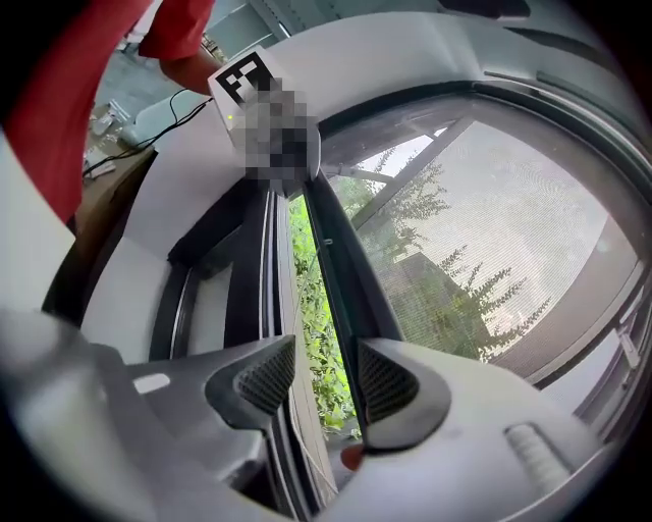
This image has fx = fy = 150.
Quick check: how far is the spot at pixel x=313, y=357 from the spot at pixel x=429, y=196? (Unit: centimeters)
Roughly 59.6cm.
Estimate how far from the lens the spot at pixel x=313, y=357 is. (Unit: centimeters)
Roughly 40.8cm.
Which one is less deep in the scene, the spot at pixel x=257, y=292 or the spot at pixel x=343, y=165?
The spot at pixel x=257, y=292.
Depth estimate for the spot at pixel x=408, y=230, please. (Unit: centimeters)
Roughly 44.4cm.
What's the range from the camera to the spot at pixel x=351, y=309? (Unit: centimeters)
Roughly 10.8cm.
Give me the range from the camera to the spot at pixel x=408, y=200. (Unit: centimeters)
Roughly 46.2cm.
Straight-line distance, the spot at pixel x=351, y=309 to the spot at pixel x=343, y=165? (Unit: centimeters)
Roughly 47.0cm.
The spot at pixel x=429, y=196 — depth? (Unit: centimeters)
Roughly 40.5cm.
